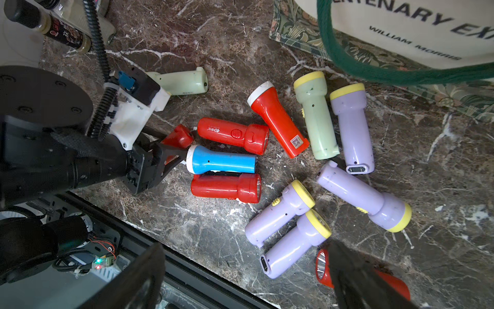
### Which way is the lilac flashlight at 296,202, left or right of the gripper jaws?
right

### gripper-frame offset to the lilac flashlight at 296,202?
right by 72 mm, down by 87 mm, forward by 138 mm

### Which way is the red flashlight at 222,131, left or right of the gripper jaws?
left

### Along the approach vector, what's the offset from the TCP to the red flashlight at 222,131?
approximately 205 mm

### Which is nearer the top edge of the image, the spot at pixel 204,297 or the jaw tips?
the jaw tips

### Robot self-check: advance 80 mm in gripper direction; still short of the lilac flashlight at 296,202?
yes

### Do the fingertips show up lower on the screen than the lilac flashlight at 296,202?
yes

